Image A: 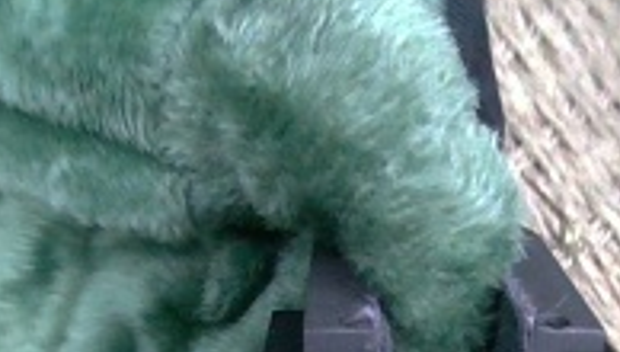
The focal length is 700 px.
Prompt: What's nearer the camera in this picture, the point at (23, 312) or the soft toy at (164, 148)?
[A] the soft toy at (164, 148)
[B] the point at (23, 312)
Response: A

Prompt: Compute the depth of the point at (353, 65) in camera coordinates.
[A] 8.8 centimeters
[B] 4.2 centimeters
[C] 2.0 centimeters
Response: A

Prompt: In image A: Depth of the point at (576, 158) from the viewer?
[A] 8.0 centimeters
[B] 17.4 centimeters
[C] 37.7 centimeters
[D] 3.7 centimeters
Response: B

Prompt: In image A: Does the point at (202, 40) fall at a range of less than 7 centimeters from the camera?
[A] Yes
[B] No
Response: B

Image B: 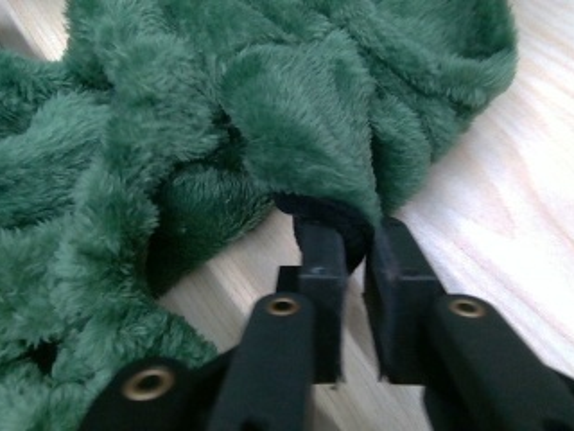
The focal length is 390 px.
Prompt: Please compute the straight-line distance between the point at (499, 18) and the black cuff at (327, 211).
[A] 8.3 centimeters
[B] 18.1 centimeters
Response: A

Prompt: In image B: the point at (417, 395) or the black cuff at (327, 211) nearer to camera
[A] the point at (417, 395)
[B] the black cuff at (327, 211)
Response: B

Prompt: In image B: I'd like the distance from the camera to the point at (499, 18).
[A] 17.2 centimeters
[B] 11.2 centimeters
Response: B

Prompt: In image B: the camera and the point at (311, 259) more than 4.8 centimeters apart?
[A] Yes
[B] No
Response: A

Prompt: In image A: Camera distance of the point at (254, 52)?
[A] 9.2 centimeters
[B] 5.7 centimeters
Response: A

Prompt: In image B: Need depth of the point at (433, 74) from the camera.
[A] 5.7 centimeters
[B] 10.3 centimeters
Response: B

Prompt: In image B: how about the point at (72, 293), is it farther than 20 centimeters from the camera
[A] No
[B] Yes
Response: A

